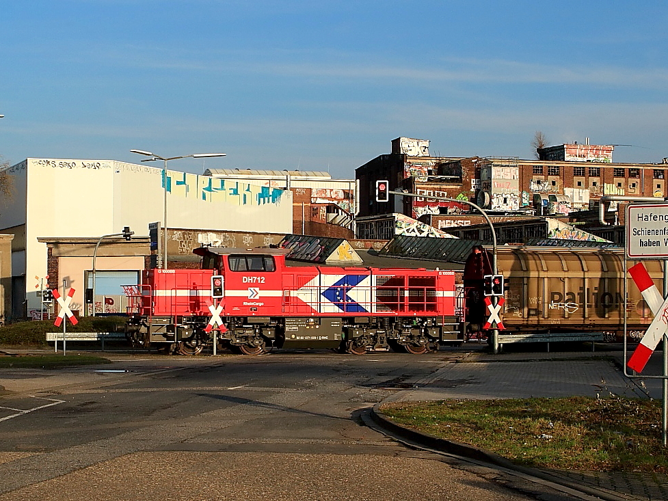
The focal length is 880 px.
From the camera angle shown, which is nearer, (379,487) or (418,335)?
(379,487)

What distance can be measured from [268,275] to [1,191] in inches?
1666

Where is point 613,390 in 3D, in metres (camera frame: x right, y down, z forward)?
(5.56, 2.79, 17.27)

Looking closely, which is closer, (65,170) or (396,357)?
(396,357)

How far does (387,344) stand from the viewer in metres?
34.2

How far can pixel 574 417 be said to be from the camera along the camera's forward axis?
12.8m

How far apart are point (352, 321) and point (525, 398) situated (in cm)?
1764

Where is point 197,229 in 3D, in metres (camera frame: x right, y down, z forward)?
(-11.17, -1.74, 72.27)

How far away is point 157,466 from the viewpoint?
10146mm

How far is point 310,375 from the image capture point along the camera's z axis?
74.8 ft

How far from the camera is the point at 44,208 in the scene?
6720 cm

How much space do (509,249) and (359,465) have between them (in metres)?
25.9

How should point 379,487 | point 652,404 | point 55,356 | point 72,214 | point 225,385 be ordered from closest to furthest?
point 379,487
point 652,404
point 225,385
point 55,356
point 72,214

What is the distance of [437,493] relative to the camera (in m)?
8.83

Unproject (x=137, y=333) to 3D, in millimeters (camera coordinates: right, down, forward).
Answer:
(-7233, 3052, 32526)

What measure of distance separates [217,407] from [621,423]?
7.32 meters

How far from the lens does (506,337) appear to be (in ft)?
109

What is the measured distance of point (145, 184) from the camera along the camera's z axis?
71.6 meters

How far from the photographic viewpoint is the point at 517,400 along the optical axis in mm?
15447

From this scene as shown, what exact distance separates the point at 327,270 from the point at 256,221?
4741 cm

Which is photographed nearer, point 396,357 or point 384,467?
point 384,467

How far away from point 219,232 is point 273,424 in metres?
59.2

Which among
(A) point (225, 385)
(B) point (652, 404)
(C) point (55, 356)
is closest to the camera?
(B) point (652, 404)
